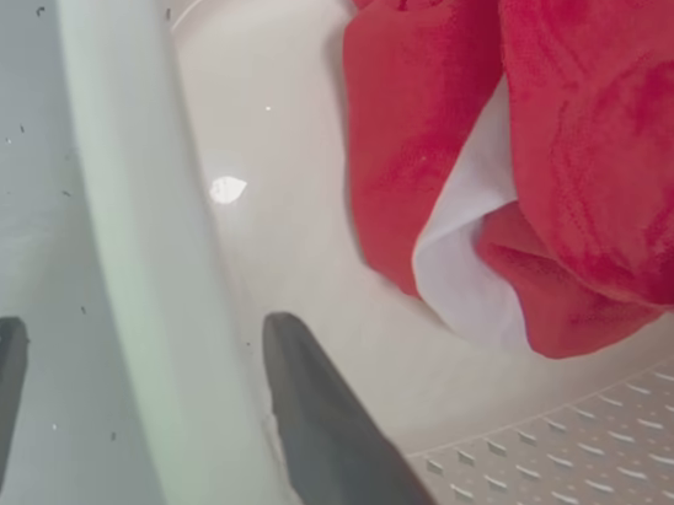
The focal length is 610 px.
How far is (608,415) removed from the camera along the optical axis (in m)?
0.274

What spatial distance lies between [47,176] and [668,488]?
0.247 metres

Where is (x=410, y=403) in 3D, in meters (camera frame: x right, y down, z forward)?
(0.030, 0.064, 0.267)

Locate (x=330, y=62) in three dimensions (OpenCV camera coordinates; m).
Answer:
(-0.003, -0.074, 0.246)

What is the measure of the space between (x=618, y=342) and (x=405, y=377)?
8.5 centimetres

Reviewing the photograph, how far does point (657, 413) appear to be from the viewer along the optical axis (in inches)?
10.70

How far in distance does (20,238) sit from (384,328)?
0.501 feet

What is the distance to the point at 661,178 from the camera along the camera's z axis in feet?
0.698

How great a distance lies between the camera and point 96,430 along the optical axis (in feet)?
0.742

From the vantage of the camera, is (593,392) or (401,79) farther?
(593,392)

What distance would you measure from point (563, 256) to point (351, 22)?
0.371ft

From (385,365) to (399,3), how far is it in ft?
0.458

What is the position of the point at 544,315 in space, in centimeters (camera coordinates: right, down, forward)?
(7.8, 2.5, 26.3)

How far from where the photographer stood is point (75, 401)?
22.4 cm

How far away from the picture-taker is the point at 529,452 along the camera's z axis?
258mm

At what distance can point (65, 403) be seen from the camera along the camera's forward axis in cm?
22.2

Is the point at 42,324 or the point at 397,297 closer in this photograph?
the point at 42,324

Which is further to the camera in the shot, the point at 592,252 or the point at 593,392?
the point at 593,392

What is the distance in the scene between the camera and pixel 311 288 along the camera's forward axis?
0.251m

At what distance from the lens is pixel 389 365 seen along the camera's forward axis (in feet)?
0.868

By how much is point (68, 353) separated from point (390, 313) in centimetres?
13.3
